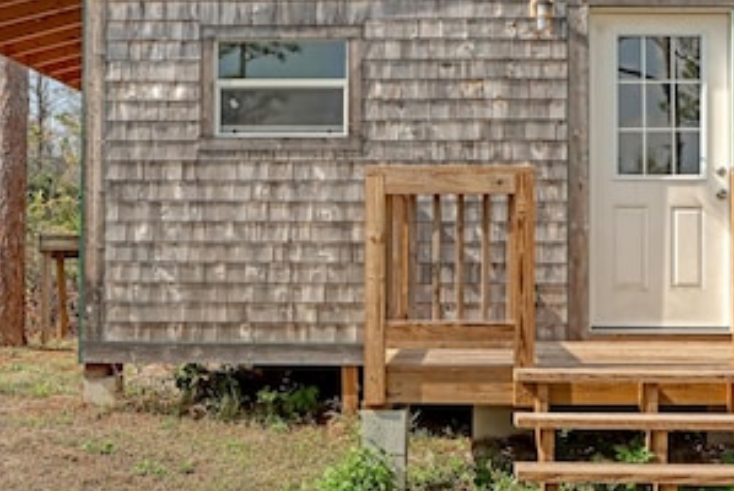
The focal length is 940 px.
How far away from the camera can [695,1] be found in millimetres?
6050

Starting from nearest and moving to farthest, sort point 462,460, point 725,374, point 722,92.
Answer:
point 725,374 < point 462,460 < point 722,92

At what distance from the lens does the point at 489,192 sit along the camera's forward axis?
4207 millimetres

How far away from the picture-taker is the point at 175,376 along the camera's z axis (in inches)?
299

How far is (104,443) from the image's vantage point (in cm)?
556

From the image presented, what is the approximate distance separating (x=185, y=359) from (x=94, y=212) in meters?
1.16

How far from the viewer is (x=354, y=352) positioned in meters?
6.24

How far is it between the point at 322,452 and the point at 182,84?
263 cm

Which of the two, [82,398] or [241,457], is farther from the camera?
[82,398]

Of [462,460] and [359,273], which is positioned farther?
[359,273]

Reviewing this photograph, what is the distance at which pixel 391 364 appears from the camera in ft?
14.6

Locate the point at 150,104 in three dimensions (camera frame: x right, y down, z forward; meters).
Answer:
(-1.42, -0.94, 6.39)

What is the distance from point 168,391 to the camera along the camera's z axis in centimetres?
701

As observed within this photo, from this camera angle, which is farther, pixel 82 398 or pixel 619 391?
pixel 82 398

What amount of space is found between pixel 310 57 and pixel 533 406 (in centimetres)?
309

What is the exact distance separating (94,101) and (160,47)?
570 mm

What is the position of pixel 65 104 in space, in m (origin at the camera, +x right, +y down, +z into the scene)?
(-7.53, -3.54, 24.30)

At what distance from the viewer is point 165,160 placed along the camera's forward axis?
6388 millimetres

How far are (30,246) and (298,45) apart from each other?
7.36 m

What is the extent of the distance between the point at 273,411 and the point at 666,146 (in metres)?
3.18

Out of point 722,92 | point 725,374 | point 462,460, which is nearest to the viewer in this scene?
point 725,374

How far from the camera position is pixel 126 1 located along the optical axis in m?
6.39

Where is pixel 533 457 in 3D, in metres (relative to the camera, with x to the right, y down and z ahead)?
(0.87, 1.10, 4.86)
